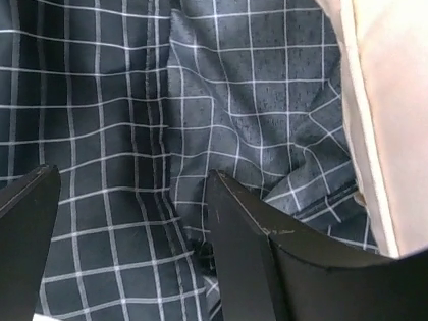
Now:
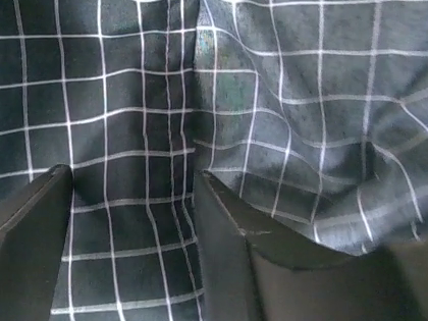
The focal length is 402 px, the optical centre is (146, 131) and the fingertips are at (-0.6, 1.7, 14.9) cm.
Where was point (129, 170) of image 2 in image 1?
[122, 166]
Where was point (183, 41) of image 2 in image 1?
[158, 77]
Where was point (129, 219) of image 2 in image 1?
[123, 201]
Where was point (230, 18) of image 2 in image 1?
[192, 59]
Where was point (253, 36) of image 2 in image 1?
[208, 69]
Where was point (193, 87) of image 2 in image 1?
[167, 110]
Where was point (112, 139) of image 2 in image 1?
[108, 145]
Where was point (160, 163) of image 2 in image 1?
[145, 162]
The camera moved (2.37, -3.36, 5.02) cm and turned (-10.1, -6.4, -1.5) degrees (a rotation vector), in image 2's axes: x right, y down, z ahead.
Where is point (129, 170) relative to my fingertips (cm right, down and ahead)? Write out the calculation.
Same point in image 1: (122, 166)
Lens distortion: small
Corrected for the turn = (122, 166) rotated by (10.1, 6.4, 1.5) degrees = (167, 95)
Parallax in y = 95 - 170 = -75 px
Pixels from centre = 95 - 131 = -36 px
Depth = (focal length · move down - pixels from centre · move ahead) / parallax = (402 · (-3.36) - (-36) · 5.02) / (-75) = (-1350.72 - (-180.72)) / (-75) = -1170 / (-75) = 15.6 cm
Right of the camera = (x - centre x) · depth / focal length = (129 - 146) · 15.6 / 402 = -0.7 cm
Down from the camera = (y - centre y) · depth / focal length = (170 - 131) · 15.6 / 402 = 1.5 cm
From the fingertips = (right, down, depth) - fingertips = (-0.7, 1.5, 15.6) - (-0.6, 1.7, 14.9) = (-0.1, -0.2, 0.7) cm
Is that point where the fingertips would close? maybe
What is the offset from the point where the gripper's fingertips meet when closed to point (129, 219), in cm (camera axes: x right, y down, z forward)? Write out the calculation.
Same point in image 1: (123, 201)
Lens distortion: small
Corrected for the turn = (123, 201) rotated by (10.1, 6.4, 1.5) degrees = (167, 129)
Parallax in y = 129 - 219 = -90 px
Pixels from centre = 129 - 131 = -2 px
Depth = (focal length · move down - pixels from centre · move ahead) / parallax = (402 · (-3.36) - (-2) · 5.02) / (-90) = (-1350.72 - (-10.04)) / (-90) = -1340.68 / (-90) = 14.9 cm
Right of the camera = (x - centre x) · depth / focal length = (129 - 146) · 14.9 / 402 = -0.6 cm
Down from the camera = (y - centre y) · depth / focal length = (219 - 131) · 14.9 / 402 = 3.3 cm
From the fingertips = (right, down, depth) - fingertips = (-0.6, 3.3, 14.9) - (-0.6, 1.7, 14.9) = (0.0, 1.6, 0.0) cm
Is that point where the fingertips would close? yes
